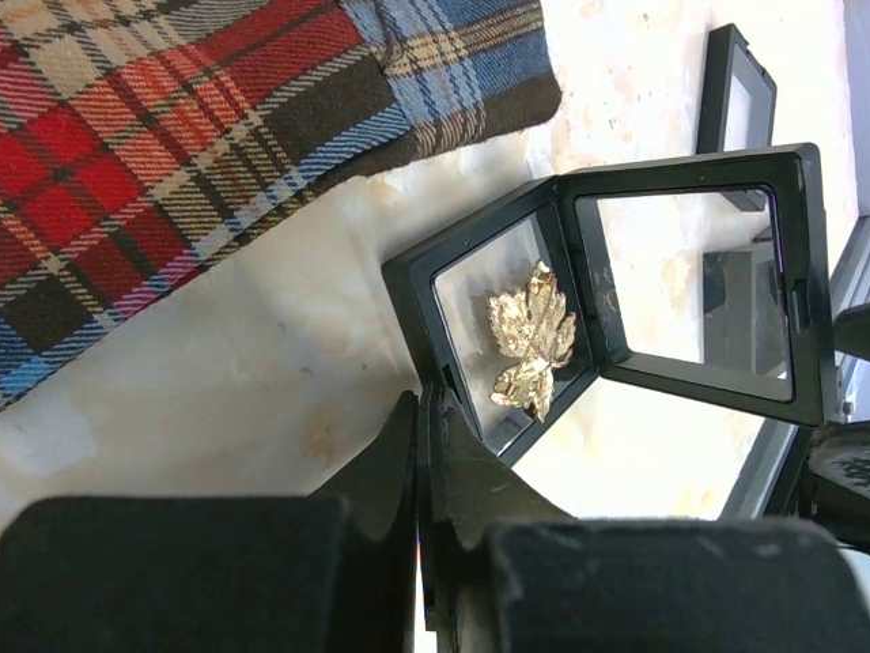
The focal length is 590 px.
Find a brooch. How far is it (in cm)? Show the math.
Pixel: (530, 338)
Opposite edges: (530, 280), (536, 420)
Size in pixels = √((536 - 530)² + (420 - 280)²) = 140 px
Physical size ≈ 4.1 cm
Depth = focal length × physical size / size in pixels = 590 × 4.1 / 140 = 17.3 cm
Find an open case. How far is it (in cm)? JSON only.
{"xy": [685, 178], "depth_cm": 14.3}
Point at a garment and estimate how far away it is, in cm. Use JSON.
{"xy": [46, 177], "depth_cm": 8.6}
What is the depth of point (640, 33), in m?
0.228
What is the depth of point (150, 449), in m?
0.110
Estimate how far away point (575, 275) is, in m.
0.186
